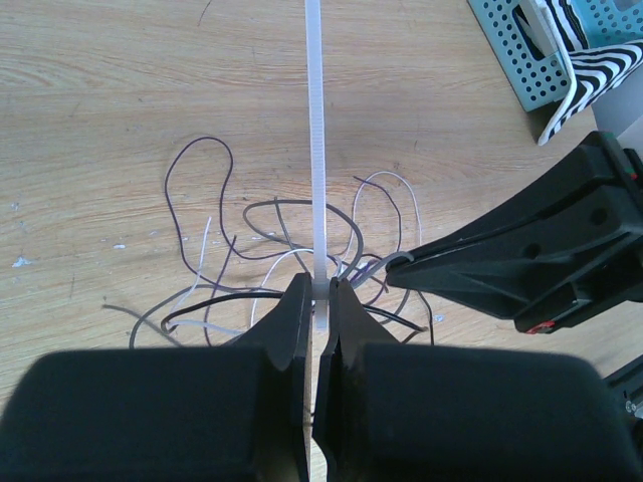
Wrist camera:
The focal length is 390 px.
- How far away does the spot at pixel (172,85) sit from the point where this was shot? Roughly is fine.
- 0.36m
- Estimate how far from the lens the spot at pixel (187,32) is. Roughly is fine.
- 0.38m
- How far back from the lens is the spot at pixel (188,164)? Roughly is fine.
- 0.36m
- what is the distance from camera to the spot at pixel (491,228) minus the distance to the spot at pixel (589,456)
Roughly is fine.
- 0.18m
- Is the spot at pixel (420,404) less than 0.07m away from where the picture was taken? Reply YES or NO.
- YES
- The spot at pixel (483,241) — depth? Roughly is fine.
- 0.21m
